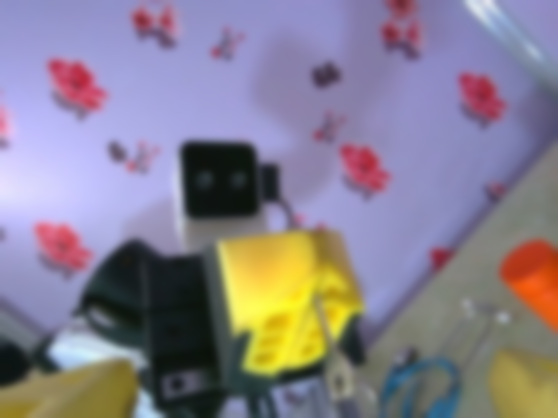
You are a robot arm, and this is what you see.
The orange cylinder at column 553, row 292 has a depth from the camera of 305 millimetres.
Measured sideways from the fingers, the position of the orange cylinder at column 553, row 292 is 206 millimetres to the right.
